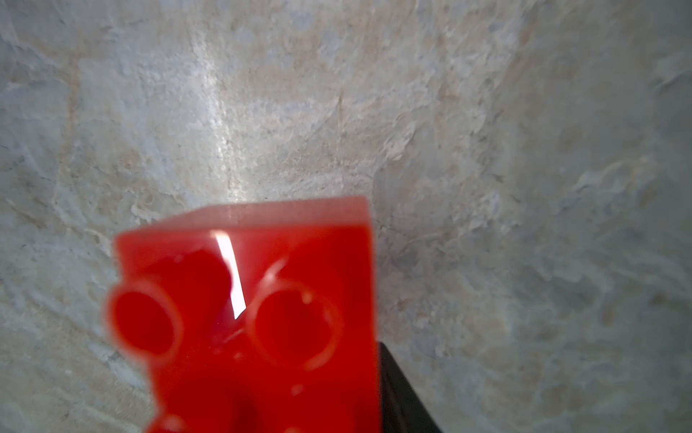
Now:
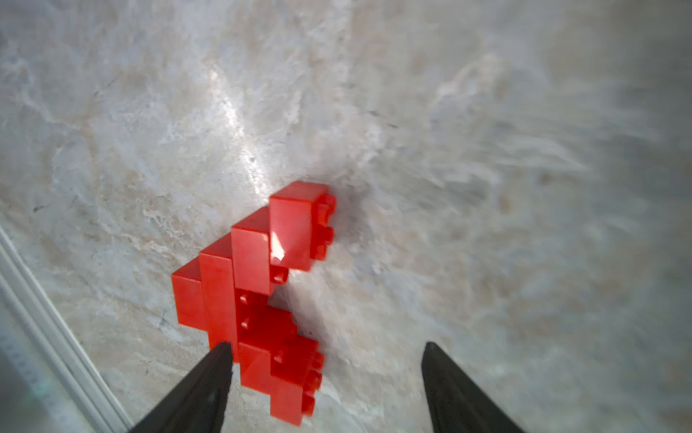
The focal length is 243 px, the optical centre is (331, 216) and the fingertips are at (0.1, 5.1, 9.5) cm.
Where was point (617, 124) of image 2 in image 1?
out of view
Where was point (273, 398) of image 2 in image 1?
out of view
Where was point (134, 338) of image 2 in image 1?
[61, 368]
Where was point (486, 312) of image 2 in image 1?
[547, 421]
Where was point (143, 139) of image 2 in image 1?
[164, 114]
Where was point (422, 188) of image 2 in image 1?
[525, 276]
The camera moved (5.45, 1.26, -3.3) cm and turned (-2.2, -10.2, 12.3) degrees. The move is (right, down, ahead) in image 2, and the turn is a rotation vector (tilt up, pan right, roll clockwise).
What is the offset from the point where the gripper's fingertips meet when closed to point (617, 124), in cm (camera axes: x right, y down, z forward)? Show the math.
Same point in image 1: out of view, so can't triangulate
Depth by eye ≈ 9.3 cm
Right of the camera ≈ 11.0 cm
Down from the camera ≈ -3.3 cm
From the fingertips = (right, down, depth) − fingertips = (11.0, -3.3, 9.3) − (0.1, 5.1, 9.5) = (10.9, -8.4, -0.2) cm
Between the fingers? no
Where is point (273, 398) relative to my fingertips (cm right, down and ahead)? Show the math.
Same point in image 1: out of view, so can't triangulate
Depth by eye ≈ 13.9 cm
Right of the camera ≈ -3.3 cm
Down from the camera ≈ 9.7 cm
From the fingertips = (right, down, depth) − fingertips = (-3.3, 9.7, 13.9) − (0.1, 5.1, 9.5) = (-3.4, 4.6, 4.4) cm
Between the fingers? no
